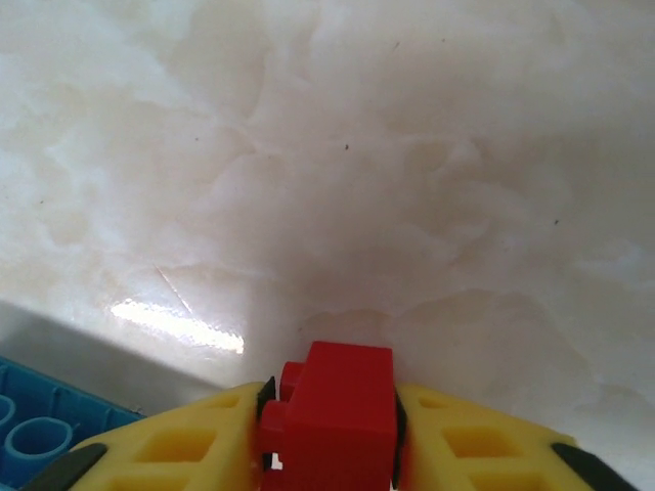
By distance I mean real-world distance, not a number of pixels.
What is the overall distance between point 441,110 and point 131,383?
104 mm

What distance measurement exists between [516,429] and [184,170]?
8.6 centimetres

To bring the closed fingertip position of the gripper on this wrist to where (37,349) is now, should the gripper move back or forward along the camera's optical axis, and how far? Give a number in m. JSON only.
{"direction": "forward", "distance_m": 0.017}

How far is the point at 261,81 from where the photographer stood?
88 millimetres

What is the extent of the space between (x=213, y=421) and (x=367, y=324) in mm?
41

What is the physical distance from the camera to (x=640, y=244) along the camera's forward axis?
0.08 meters

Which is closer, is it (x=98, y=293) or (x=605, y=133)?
(x=605, y=133)

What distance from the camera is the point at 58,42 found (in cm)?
9.2

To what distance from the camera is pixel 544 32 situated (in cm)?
7.8

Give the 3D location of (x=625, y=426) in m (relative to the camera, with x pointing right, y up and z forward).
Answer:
(0.069, -0.041, 0.093)

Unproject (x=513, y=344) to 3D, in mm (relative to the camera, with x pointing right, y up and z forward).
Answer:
(43, -22, 92)

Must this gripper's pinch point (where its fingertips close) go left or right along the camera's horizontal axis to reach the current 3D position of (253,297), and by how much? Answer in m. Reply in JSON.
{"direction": "left", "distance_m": 0.019}

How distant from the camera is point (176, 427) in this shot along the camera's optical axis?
0.07 meters

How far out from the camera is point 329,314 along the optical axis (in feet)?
0.32

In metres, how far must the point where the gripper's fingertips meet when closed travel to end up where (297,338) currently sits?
0.02

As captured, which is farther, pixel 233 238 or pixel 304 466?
pixel 233 238

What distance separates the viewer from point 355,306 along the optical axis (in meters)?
0.10

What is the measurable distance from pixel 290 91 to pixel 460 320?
0.06 m

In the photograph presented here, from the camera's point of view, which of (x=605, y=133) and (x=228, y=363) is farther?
(x=228, y=363)

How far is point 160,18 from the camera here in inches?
3.45

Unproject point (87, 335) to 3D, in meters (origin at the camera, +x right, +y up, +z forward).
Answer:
(-0.065, -0.023, 0.107)

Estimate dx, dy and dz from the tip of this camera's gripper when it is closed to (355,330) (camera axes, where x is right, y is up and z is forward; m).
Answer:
(0.006, 0.016, 0.003)

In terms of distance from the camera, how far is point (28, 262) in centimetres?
10.5

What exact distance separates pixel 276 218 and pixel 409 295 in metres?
0.04

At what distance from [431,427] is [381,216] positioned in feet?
0.14
